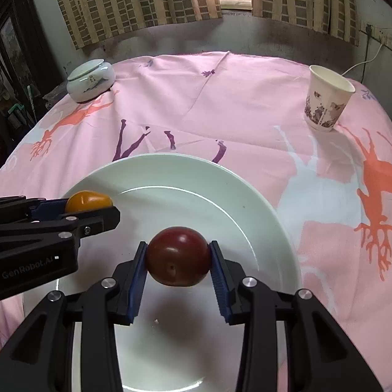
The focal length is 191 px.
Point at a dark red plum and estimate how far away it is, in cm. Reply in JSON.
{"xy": [178, 256], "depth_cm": 10.4}
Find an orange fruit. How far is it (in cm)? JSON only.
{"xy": [88, 201], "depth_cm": 13.8}
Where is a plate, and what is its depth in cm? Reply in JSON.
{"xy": [182, 182], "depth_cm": 18.1}
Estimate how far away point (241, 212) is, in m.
0.15
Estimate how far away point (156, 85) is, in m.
0.35
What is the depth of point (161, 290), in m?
0.15
